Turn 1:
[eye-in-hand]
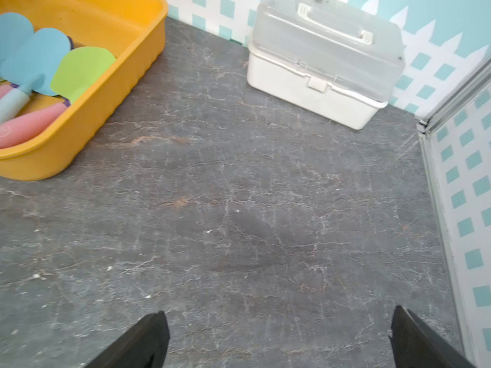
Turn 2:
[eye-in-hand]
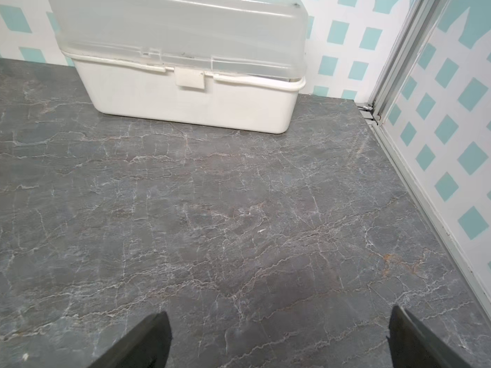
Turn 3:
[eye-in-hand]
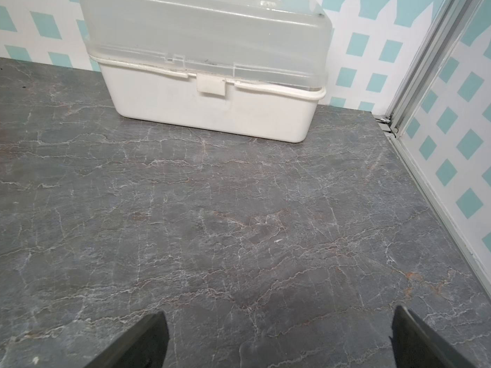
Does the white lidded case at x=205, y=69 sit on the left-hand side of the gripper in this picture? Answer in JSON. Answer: {"value": true}
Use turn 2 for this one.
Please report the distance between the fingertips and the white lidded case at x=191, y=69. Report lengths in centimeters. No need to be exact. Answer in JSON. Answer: {"value_cm": 26}
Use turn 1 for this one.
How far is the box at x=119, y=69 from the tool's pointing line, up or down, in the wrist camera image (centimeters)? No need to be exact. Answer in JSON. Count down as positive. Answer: {"down_cm": -9}
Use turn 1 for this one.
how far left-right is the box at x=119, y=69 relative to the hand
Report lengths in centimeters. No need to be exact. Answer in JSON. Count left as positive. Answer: {"left_cm": 21}
